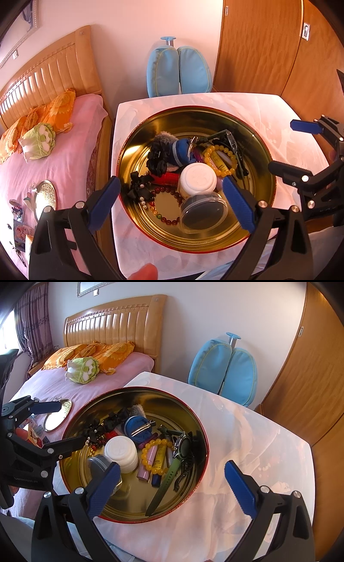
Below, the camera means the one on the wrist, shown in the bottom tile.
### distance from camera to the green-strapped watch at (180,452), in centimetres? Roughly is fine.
22 centimetres

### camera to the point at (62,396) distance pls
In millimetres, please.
685 millimetres

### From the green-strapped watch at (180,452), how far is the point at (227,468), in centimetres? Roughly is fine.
12 centimetres

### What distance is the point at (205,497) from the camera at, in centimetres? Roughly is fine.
23 centimetres

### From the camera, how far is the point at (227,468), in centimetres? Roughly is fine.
11 centimetres

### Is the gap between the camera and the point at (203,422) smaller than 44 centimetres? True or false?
true

